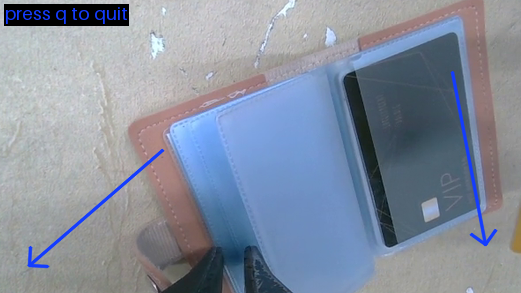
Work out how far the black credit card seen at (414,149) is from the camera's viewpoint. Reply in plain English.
The depth of the black credit card seen at (414,149) is 154 millimetres.
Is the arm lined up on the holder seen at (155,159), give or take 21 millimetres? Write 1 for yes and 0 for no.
0
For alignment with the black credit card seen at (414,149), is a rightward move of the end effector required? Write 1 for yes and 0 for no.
1
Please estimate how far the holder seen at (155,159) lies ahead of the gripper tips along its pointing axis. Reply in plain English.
The approach depth from the fingertips to the holder seen at (155,159) is about 24 millimetres.
